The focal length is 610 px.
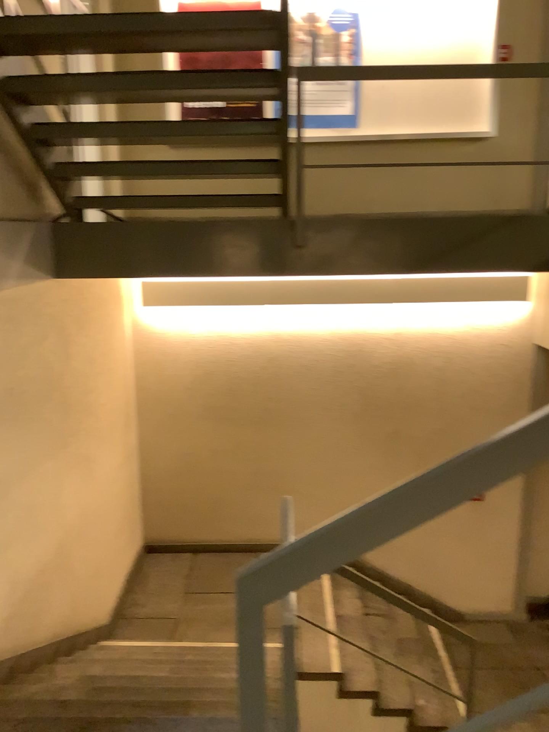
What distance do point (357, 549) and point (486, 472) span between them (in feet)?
0.90

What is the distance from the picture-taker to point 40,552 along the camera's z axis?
3725 millimetres

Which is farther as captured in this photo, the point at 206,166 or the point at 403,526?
the point at 206,166

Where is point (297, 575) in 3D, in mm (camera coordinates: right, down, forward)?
(46, 413, 1157)

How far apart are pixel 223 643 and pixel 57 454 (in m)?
1.64

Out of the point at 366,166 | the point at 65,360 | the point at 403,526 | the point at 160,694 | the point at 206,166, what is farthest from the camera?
the point at 65,360

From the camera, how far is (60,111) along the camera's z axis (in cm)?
311

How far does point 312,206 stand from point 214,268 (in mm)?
742

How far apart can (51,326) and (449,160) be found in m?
2.71

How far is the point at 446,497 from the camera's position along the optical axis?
1105 mm

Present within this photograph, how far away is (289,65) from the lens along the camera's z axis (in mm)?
2898

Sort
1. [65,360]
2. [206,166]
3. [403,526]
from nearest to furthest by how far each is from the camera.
[403,526] < [206,166] < [65,360]

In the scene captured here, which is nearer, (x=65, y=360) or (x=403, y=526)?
(x=403, y=526)

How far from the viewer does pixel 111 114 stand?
3191mm

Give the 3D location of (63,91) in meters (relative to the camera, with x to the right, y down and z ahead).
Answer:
(-1.02, -1.29, 2.94)

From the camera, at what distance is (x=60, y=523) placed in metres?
3.99

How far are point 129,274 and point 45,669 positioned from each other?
236cm

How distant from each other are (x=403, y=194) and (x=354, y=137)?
0.47m

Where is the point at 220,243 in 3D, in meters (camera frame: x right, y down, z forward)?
(-0.35, -0.75, 3.96)

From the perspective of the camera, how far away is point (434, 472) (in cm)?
110

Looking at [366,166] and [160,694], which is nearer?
[160,694]

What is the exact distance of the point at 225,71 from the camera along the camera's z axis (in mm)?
2893

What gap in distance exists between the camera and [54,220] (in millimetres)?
3961
